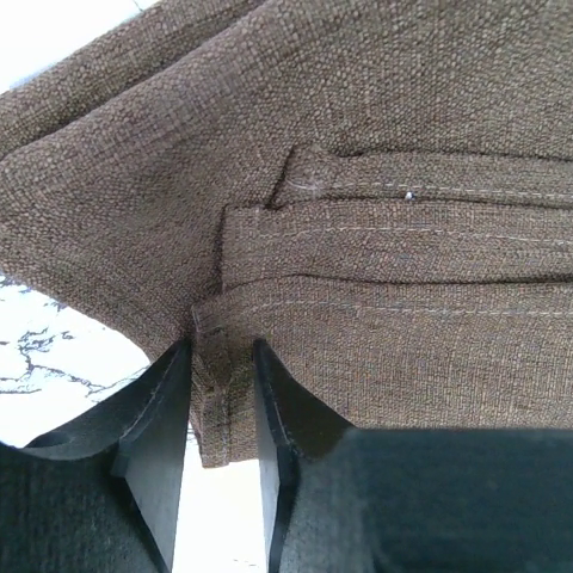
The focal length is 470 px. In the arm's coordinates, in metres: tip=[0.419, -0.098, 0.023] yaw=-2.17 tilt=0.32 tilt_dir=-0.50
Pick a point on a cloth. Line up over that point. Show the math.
Cloth: at (373, 185)
Going straight down, the gripper lands at: (221, 351)
Error right in the picture ~ 0.040 m
Error up in the picture ~ 0.054 m
Picture right, in the arm's axes = (cos(yaw), sin(yaw)) = (cos(-2.17), sin(-2.17)) = (-0.564, -0.826)
Picture up, in the arm's axes = (-sin(yaw), cos(yaw)) = (0.826, -0.564)
Move = error right * picture right + error up * picture up = 0.040 * (-0.564, -0.826) + 0.054 * (0.826, -0.564) = (0.022, -0.063) m
Goal = tip + move = (0.419, -0.098) + (0.022, -0.063) = (0.441, -0.161) m
Length of the move = sqrt(0.022**2 + (-0.063)**2) = 0.067 m
Lined up already (within 0.02 m)? 0.067 >= 0.02, so no
